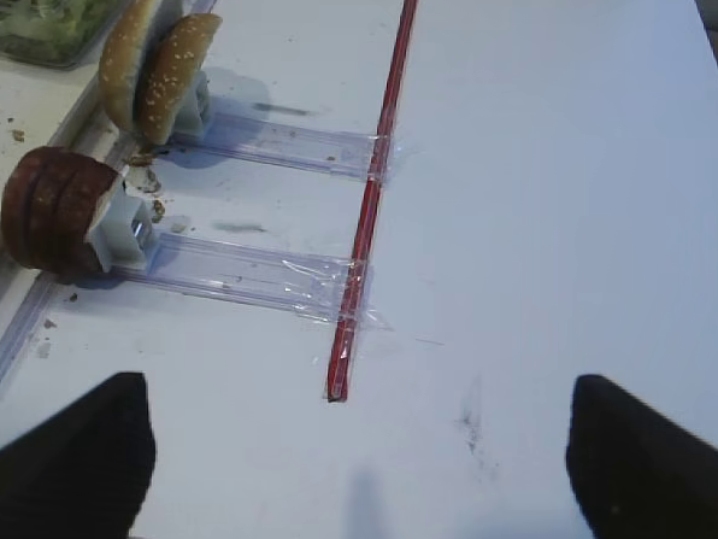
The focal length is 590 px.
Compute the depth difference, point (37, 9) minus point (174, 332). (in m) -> 0.079
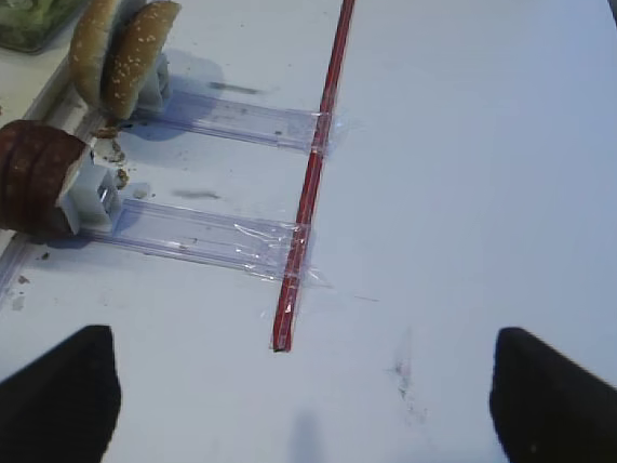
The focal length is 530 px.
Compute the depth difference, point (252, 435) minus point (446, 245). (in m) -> -0.078
